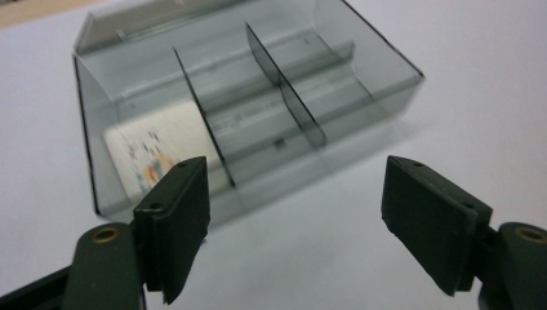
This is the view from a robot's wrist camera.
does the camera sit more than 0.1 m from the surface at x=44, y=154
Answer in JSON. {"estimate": true}
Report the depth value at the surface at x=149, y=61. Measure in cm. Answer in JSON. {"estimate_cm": 20.8}
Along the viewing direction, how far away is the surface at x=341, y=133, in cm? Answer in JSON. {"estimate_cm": 17.9}
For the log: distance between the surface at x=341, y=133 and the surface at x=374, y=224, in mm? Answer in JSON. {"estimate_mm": 59}
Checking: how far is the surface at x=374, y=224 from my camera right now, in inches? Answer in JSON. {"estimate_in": 6.4}
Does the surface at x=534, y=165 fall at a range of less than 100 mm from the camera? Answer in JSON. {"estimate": false}
